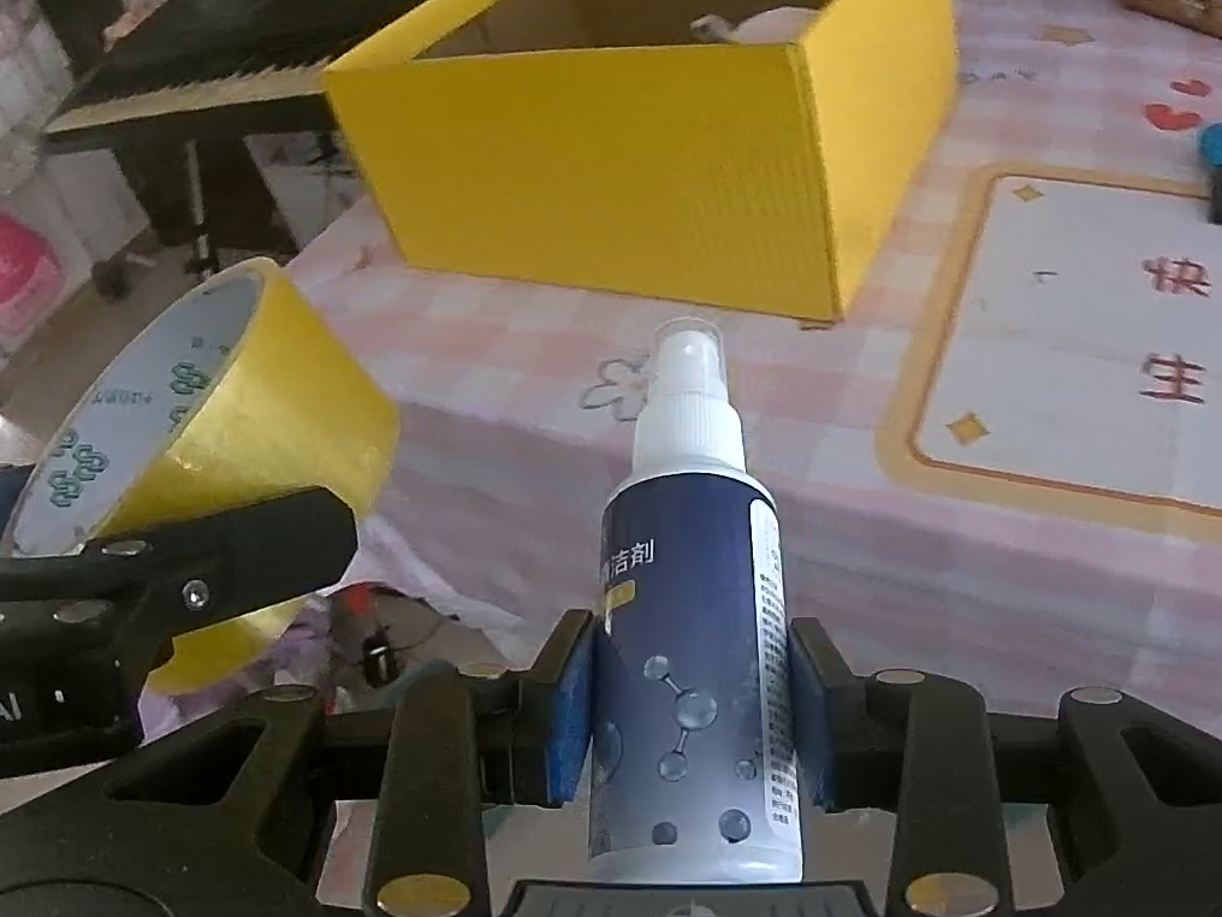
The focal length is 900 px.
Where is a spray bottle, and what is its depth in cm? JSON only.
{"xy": [695, 792], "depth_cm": 10.4}
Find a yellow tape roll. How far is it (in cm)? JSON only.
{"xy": [235, 401], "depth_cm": 14.3}
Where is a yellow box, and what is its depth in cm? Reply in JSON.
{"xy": [541, 124], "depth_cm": 33.7}
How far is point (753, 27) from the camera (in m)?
0.37
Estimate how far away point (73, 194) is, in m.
2.06
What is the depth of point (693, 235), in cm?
34.8
